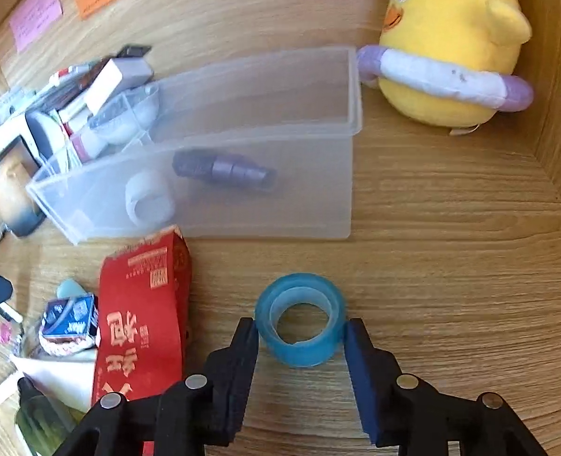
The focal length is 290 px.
Report the depth value at the blue tape roll @ [301, 318]. Answer in inches.
=> 5.4
Please determine how far apart the blue tape roll @ [301, 318] and the purple tube @ [224, 169] are. Answer in inches.
=> 3.2
Of the spot at pixel [454, 245] and the spot at pixel [364, 175], which has the smaller depth?
=> spot at pixel [454, 245]
What distance separates the spot at pixel [276, 57] from the camera, in inches?
=> 9.0
How far into the scene is the red packet @ [139, 320], counting from the camera, in inches?
=> 5.0
How far is the purple tube @ [224, 169] from where the picture was taken, in inches?
=> 5.5
What distance is the spot at pixel [189, 275] from the camera at, in inches?
=> 6.6
quick q: the spot at pixel [311, 230] farther from cam than the spot at pixel [169, 361]? True or false?
=> true
